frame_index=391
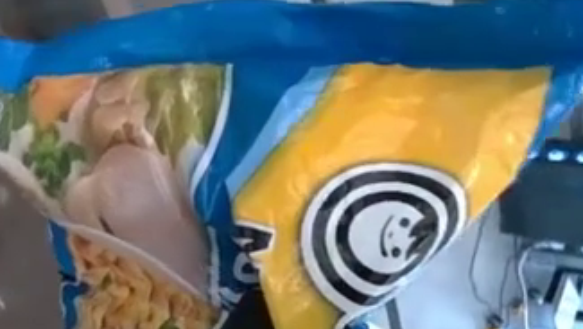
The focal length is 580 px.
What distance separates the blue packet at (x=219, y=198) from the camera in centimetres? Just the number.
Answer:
9.4
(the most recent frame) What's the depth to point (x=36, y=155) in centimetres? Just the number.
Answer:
10.5
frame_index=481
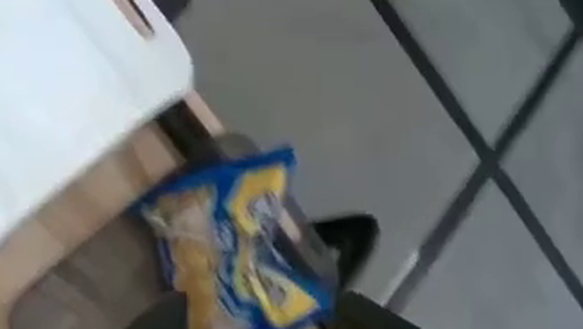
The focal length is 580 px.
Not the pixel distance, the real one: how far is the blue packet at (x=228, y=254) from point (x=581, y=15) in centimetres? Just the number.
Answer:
241.9
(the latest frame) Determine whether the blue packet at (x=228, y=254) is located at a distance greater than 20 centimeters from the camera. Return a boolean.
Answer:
true
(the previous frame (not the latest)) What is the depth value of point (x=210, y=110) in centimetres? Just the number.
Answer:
9.9
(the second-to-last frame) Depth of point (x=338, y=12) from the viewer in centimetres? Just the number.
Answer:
10.2
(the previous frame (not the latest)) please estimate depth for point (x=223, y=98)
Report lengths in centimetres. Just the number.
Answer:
9.9
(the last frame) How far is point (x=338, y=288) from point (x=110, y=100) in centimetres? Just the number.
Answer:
21.5
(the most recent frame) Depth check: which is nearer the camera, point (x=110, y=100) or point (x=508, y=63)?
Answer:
point (x=110, y=100)
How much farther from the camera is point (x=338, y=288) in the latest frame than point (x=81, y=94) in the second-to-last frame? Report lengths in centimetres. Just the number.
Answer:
33.2
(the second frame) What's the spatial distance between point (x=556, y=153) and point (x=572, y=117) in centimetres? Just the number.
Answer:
19.9
